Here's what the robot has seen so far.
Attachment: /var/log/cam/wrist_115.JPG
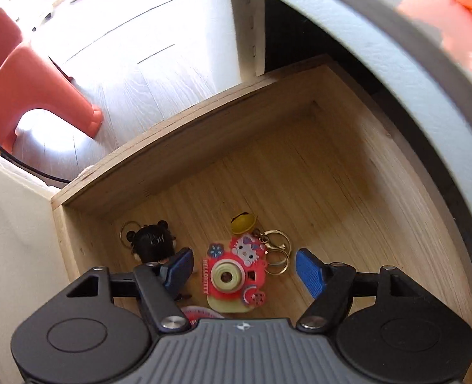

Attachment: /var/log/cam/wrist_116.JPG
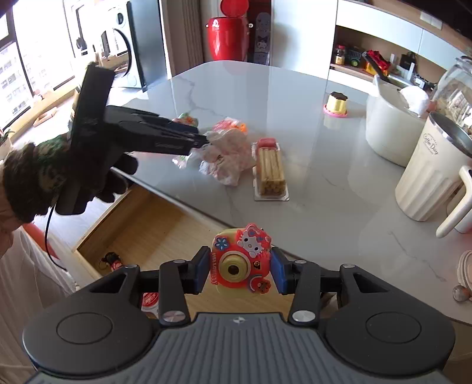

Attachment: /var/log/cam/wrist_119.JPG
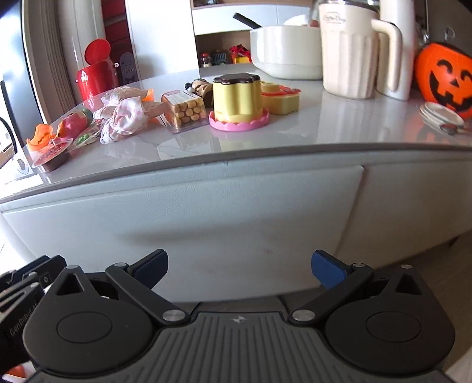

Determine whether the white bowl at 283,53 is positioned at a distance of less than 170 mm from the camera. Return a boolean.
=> false
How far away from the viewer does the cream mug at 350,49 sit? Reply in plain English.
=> The camera's distance to the cream mug at 350,49 comes out to 200 mm.
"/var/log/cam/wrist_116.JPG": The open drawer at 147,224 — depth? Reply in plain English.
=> The photo places the open drawer at 147,224 at a depth of 445 mm.
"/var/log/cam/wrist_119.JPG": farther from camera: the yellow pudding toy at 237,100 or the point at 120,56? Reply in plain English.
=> Of the yellow pudding toy at 237,100 and the point at 120,56, the one sitting further away is the point at 120,56.
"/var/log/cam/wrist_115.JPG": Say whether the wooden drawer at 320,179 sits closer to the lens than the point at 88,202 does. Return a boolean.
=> false
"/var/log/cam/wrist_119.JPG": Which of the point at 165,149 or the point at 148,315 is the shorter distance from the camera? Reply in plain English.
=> From the camera's viewpoint, the closer of the point at 165,149 and the point at 148,315 is the point at 148,315.
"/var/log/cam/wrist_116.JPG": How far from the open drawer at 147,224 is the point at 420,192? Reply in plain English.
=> The distance of the point at 420,192 from the open drawer at 147,224 is about 494 mm.
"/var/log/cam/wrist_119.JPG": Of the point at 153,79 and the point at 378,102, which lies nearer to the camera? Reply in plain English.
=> Comparing how far the point at 153,79 and the point at 378,102 are from the camera, the nearer is the point at 378,102.
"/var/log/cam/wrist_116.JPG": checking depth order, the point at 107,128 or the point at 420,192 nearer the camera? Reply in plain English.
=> Of the point at 420,192 and the point at 107,128, the one nearer the lens is the point at 107,128.
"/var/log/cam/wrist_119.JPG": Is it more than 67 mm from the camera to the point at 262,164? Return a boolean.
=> true
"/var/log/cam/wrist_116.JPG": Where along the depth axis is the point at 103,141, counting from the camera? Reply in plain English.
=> From the lens, the point at 103,141 is about 179 mm away.
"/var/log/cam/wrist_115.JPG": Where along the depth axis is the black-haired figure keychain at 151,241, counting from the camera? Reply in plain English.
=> The black-haired figure keychain at 151,241 sits 166 mm from the camera.
